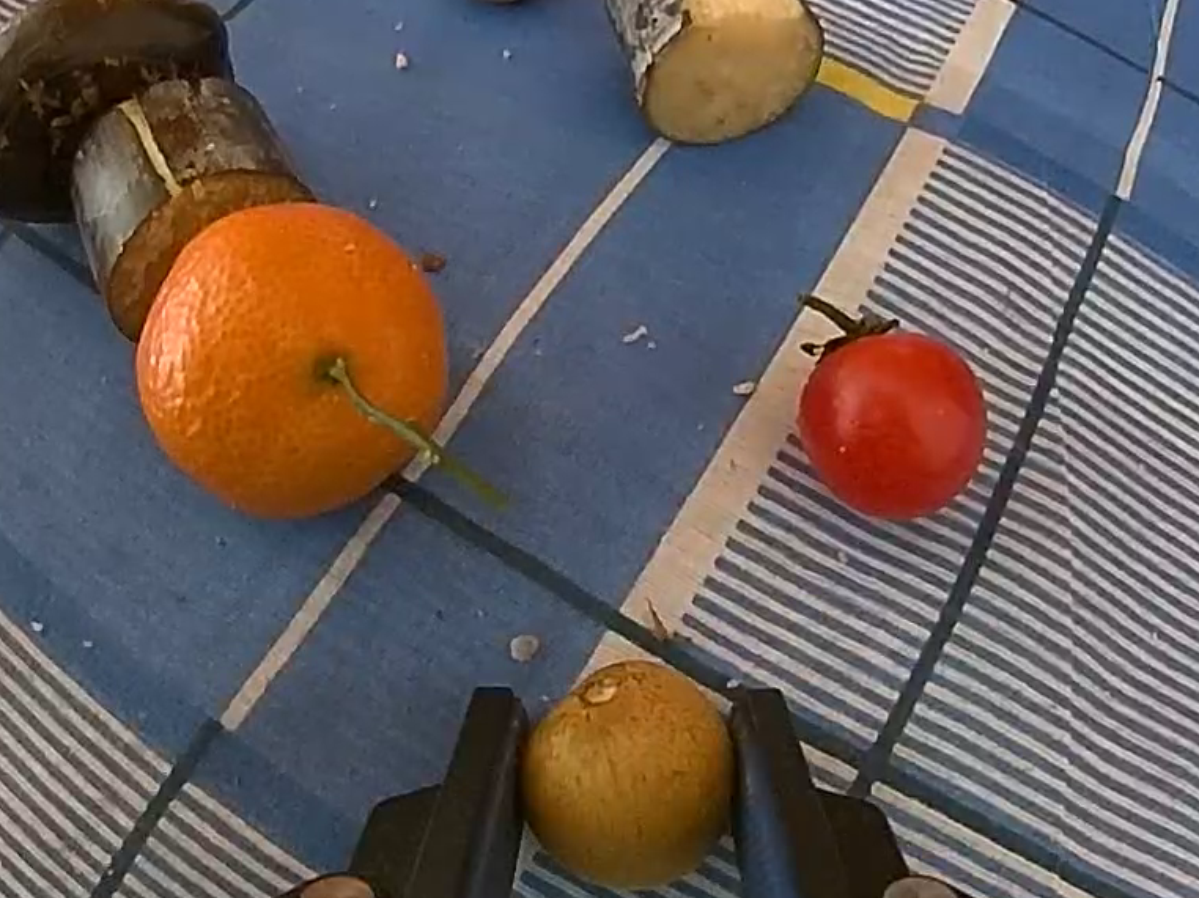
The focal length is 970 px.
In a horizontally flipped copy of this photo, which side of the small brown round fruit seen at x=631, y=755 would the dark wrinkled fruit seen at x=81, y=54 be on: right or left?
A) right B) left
A)
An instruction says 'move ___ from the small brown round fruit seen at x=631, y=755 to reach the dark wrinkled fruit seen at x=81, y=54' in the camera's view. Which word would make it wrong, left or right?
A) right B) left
A)
